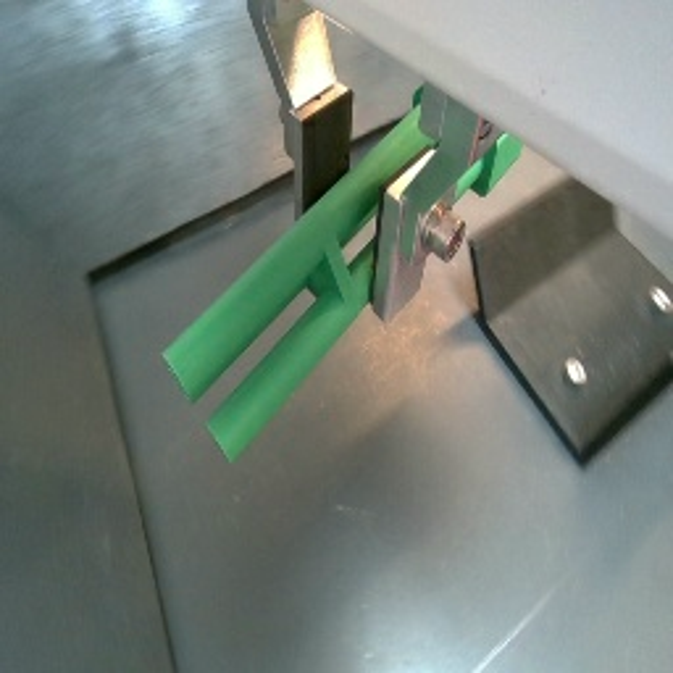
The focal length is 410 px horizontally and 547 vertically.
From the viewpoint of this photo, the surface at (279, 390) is 13 cm away.
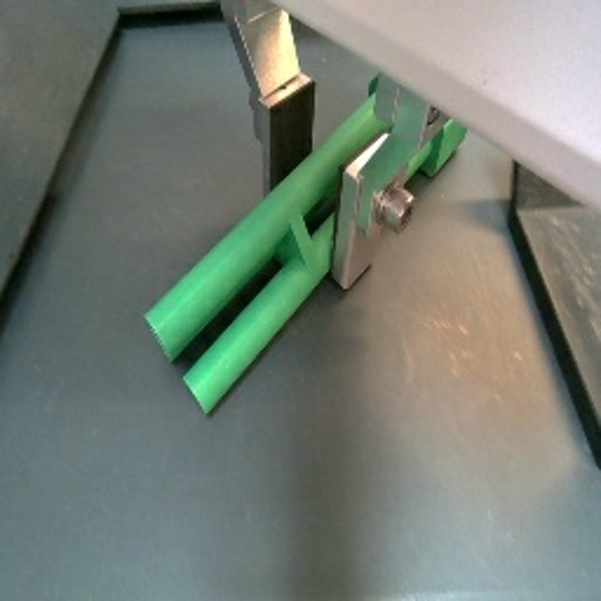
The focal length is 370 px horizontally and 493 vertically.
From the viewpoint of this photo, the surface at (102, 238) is 16 cm away.
